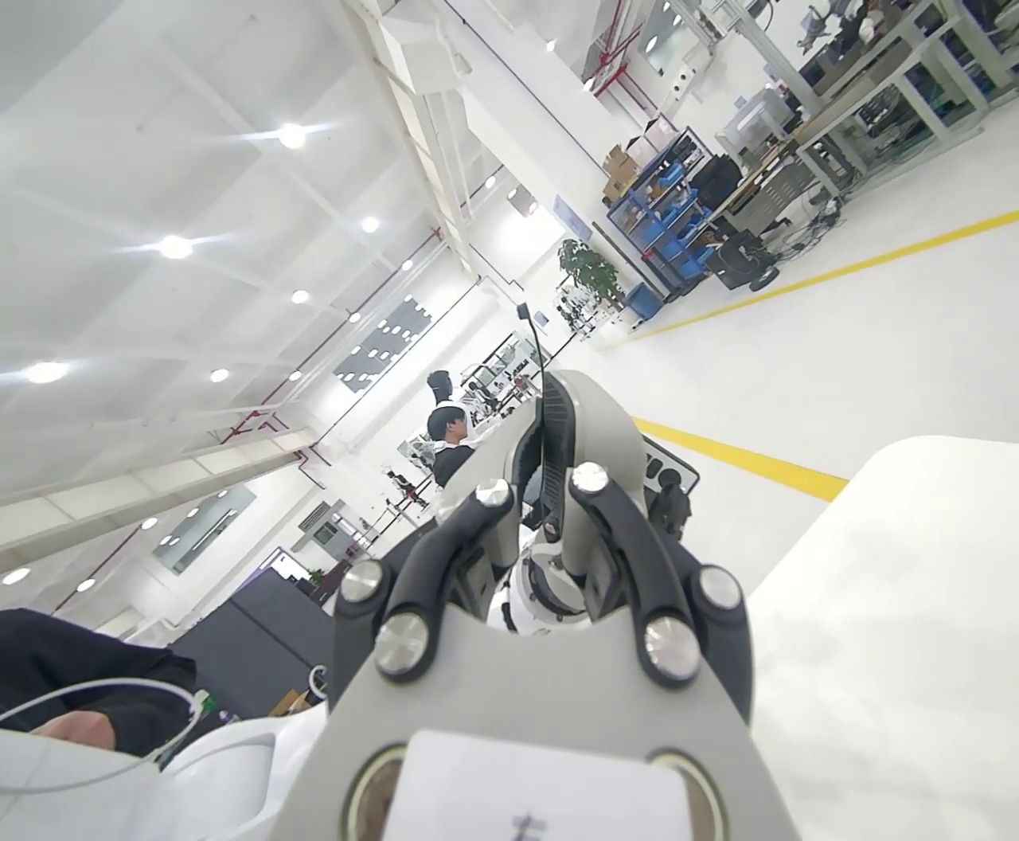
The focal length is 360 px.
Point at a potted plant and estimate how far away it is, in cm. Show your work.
Pixel: (589, 270)
Opposite edges: (559, 247), (619, 291)
Apparent size = √((619 - 559)² + (291 - 247)²) = 74 px
True size ≈ 120.1 cm
Distance = focal length · true size / apparent size = 360 · 120.1 / 74 = 584.3 cm
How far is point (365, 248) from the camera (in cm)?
597.9
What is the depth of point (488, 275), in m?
7.294
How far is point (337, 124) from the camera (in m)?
4.387
